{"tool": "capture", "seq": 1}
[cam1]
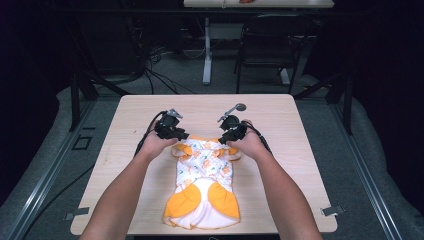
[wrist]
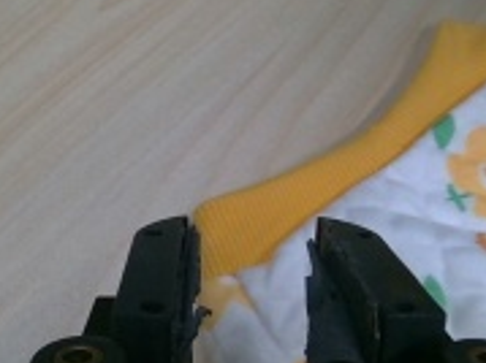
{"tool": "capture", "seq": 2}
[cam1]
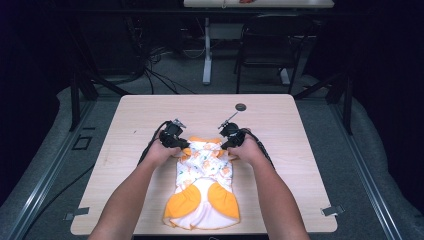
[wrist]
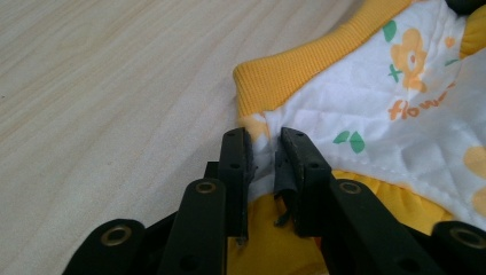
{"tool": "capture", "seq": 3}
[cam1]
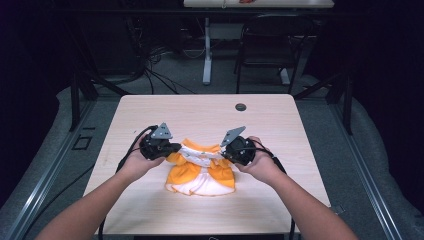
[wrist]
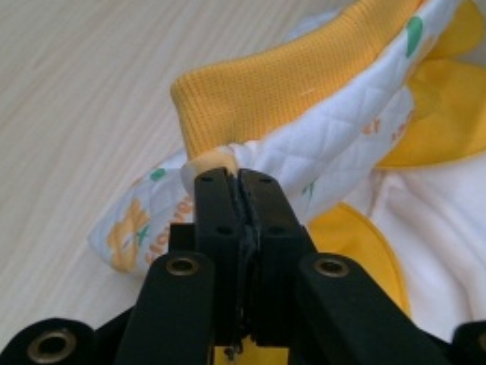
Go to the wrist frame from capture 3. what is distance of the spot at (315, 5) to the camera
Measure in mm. ~292 mm
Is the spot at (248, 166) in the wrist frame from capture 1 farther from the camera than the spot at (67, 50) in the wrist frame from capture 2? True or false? true
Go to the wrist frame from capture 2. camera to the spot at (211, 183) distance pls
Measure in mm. ~72 mm
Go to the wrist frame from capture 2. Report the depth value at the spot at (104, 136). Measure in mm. ~116 mm
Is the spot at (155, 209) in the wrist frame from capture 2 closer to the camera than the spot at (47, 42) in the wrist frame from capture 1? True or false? true
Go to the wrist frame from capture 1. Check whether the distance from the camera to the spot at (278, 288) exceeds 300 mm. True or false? false
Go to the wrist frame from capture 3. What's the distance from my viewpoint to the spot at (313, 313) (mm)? ~68 mm
